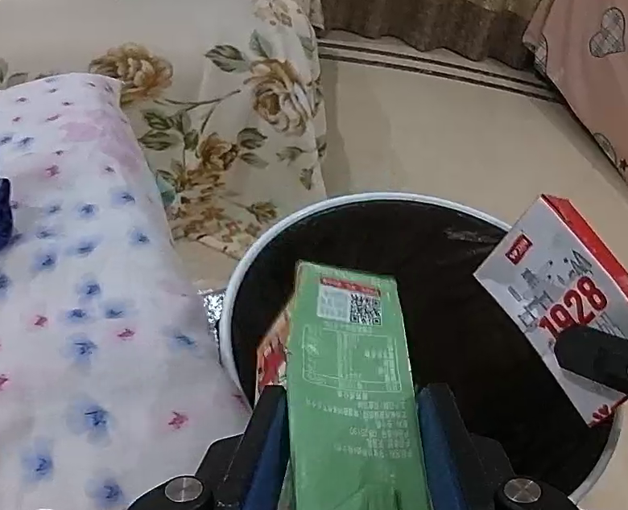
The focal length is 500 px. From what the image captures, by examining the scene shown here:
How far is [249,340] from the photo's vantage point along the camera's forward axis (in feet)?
0.725

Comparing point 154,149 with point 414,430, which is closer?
point 414,430

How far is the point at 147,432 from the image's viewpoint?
0.149 metres

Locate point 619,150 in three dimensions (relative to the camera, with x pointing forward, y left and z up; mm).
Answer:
(1381, -991, 355)

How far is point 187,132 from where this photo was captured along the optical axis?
0.802 metres

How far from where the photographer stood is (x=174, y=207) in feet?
2.869

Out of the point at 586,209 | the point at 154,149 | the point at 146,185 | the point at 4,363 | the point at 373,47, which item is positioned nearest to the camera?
the point at 4,363

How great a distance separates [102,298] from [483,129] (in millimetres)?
1480

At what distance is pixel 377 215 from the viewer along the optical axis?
0.949ft

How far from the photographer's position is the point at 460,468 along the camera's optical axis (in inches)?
3.24

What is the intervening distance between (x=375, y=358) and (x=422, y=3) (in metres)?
2.007

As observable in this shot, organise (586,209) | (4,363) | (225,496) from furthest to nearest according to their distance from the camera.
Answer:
(586,209) > (4,363) > (225,496)

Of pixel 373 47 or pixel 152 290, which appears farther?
pixel 373 47

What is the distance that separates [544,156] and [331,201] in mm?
1379

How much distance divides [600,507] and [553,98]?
1664 millimetres

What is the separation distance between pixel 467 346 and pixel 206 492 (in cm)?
27.7

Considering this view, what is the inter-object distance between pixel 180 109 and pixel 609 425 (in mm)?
755

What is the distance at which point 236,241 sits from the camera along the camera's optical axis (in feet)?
2.973

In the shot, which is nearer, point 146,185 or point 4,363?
point 4,363

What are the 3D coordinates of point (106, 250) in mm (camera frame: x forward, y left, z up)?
(202, 90, 2)

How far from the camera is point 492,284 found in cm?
20.6

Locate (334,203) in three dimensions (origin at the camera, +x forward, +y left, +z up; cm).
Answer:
(27.6, -1.1, 2.8)

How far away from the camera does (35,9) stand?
0.669m
